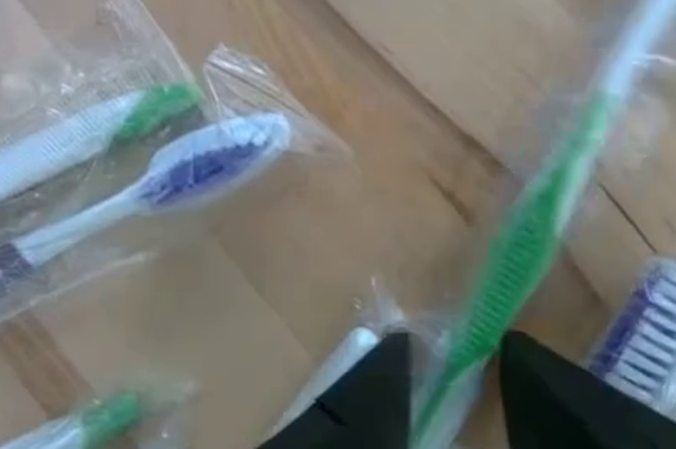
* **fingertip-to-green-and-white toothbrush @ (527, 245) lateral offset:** 0.4 in right.
